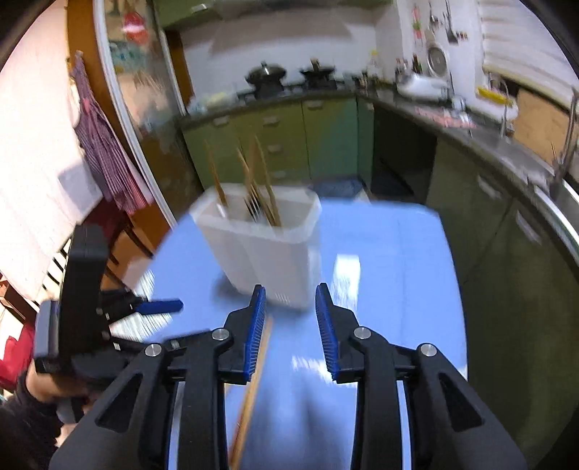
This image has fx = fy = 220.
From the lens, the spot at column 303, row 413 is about 0.204 m away.
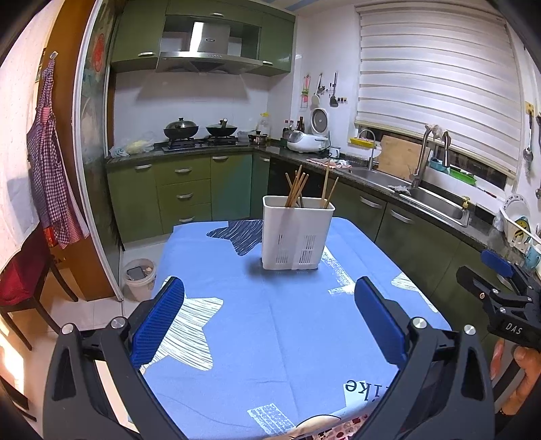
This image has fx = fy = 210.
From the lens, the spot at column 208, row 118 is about 1.936 m away.
